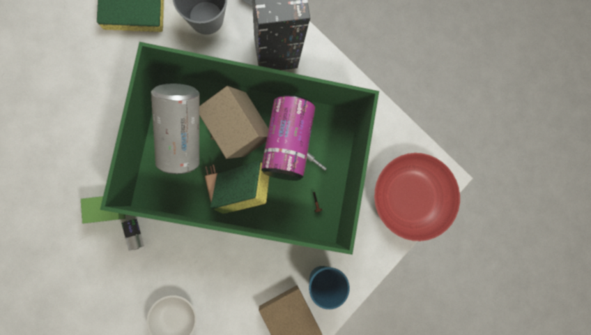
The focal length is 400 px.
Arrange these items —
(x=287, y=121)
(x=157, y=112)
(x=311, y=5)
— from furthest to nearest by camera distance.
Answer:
(x=311, y=5) → (x=287, y=121) → (x=157, y=112)

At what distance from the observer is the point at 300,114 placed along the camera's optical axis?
60.4 cm

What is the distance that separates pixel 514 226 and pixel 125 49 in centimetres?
166.8

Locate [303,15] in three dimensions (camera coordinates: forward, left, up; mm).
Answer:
(551, -11, 208)

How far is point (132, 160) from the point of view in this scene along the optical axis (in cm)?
66.5

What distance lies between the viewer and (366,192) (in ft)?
2.435

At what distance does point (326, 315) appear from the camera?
71.6cm

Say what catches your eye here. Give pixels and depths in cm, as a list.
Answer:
- cup [328, 287]: 71.7 cm
- can [288, 137]: 59.5 cm
- bowl [171, 317]: 69.1 cm
- box [233, 123]: 60.0 cm

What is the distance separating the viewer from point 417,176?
2.456ft

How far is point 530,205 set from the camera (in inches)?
68.60

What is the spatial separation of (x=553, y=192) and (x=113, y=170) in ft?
5.970

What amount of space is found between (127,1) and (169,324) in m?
0.570

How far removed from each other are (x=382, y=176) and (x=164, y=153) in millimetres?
377

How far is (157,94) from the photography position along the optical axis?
0.552 metres

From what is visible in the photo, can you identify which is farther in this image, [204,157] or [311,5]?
[311,5]

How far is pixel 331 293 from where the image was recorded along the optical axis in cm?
69.3

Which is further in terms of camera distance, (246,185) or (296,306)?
(296,306)

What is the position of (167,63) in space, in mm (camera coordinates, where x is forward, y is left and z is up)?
(676, 215, 175)
